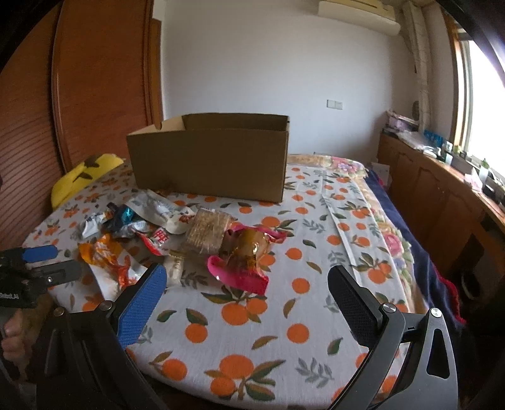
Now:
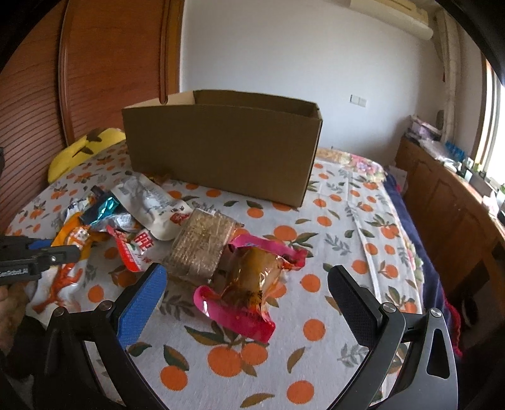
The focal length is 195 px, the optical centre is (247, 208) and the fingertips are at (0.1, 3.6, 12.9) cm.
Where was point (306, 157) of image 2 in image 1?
[279, 163]
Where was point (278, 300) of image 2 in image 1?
[270, 267]
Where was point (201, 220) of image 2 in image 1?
[205, 216]
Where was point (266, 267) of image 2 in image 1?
[257, 240]
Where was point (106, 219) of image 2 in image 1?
[126, 226]
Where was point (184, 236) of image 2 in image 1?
[194, 227]
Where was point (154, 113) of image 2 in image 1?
[153, 138]
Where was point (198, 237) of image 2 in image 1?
[204, 227]
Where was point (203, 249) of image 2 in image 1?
[209, 235]
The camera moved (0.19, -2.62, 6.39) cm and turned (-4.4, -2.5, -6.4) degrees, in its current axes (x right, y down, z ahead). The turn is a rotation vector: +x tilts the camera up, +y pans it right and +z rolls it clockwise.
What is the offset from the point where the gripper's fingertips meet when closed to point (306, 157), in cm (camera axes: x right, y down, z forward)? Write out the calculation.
Same point in image 1: (279, 163)
Lens distortion: too large to triangulate
Estimated depth ≈ 21.2 cm
Right of the camera ≈ 6.8 cm
Down from the camera ≈ -6.0 cm
From the fingertips = (right, down, depth) - fingertips = (6.8, -6.0, 21.2) - (0.1, 3.6, 12.9) = (6.7, -9.6, 8.3) cm
Would closing now pinch that exact spot? no
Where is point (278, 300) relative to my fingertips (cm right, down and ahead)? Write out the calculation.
Same point in image 1: (270, 267)
Lens distortion: too large to triangulate
Estimated depth ≈ 15.4 cm
Right of the camera ≈ 2.7 cm
Down from the camera ≈ 7.9 cm
From the fingertips = (right, down, depth) - fingertips = (2.7, 7.9, 15.4) - (0.1, 3.6, 12.9) = (2.6, 4.3, 2.5) cm
Would closing now pinch that exact spot? no
